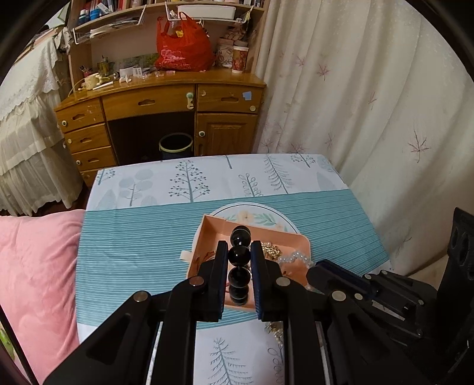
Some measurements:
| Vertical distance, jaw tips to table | 6.5 inches |
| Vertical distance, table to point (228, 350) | 0.0 inches |
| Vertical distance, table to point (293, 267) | 1.3 inches |
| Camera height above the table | 11.3 inches |
